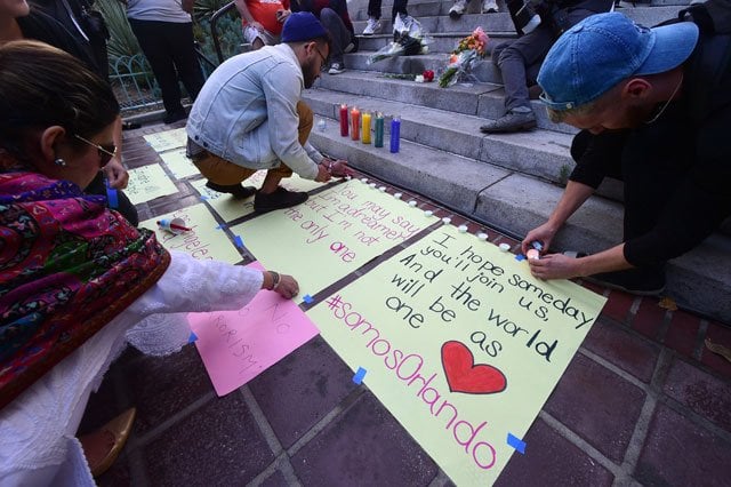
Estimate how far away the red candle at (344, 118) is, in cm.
292.8
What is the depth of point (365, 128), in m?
2.738
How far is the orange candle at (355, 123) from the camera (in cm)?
283.4
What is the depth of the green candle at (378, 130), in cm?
261.5
